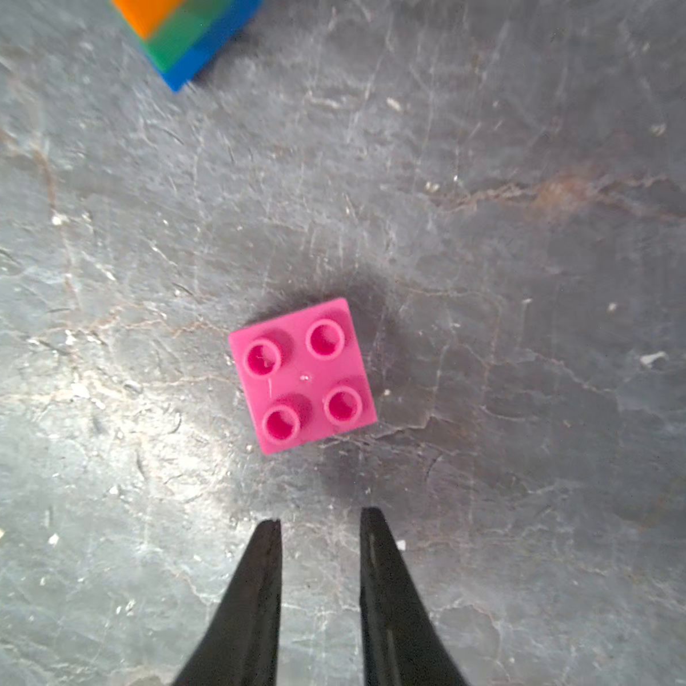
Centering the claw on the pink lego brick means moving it 0.5 cm left and 4.0 cm up.
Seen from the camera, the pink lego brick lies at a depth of 9.8 cm.
